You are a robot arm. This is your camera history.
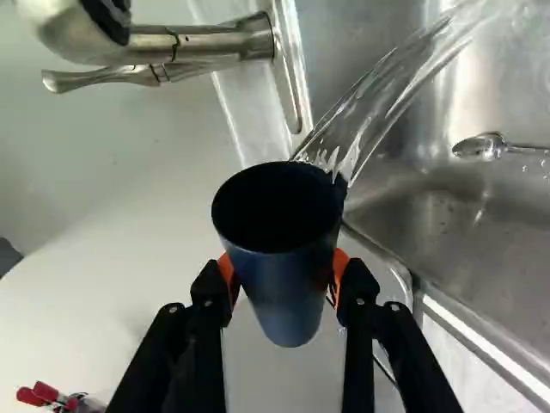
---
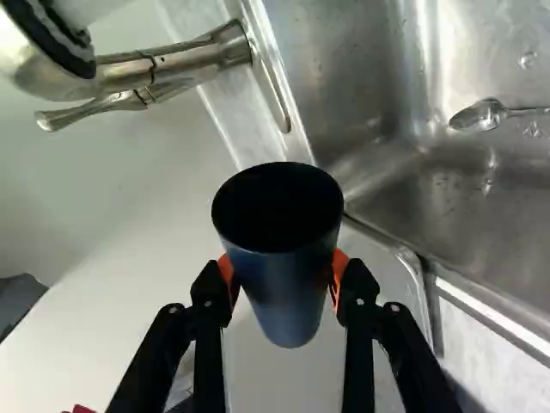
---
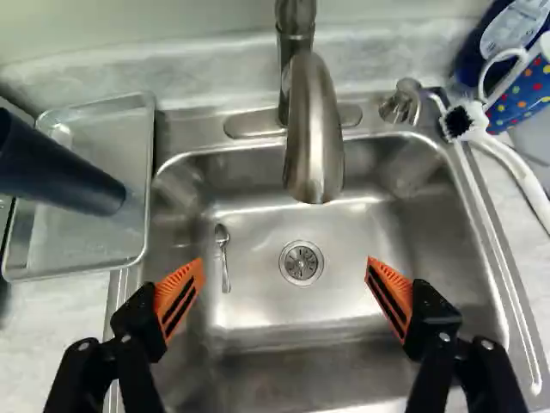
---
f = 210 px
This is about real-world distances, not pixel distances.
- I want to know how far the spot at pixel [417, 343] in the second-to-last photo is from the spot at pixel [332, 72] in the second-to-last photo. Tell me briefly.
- My estimate is 0.321 meters.
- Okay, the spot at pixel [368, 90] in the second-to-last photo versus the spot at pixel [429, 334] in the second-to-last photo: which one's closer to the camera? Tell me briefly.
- Closer: the spot at pixel [429, 334] in the second-to-last photo
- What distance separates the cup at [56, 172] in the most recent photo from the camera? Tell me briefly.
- I'd say 0.238 meters.
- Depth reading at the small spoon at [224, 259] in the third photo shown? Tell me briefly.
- It's roughly 0.512 meters from the lens.
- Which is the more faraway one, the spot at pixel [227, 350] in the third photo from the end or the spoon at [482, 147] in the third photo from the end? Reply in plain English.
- The spot at pixel [227, 350] in the third photo from the end, by depth.
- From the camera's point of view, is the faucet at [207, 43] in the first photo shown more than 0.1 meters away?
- yep
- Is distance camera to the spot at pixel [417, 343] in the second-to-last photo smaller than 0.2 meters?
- yep
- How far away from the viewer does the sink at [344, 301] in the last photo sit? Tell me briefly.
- It's roughly 0.467 meters from the lens.
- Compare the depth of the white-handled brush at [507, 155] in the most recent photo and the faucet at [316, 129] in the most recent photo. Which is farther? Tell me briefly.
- That would be the white-handled brush.
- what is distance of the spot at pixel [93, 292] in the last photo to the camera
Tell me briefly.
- Approximately 0.328 meters.
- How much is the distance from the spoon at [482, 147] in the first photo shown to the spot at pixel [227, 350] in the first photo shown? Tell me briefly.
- I'd say 0.550 meters.
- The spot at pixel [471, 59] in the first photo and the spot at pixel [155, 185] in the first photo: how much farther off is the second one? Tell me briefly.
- 0.141 meters more distance.
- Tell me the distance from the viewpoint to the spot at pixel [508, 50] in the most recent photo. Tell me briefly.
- It's about 0.276 meters away.
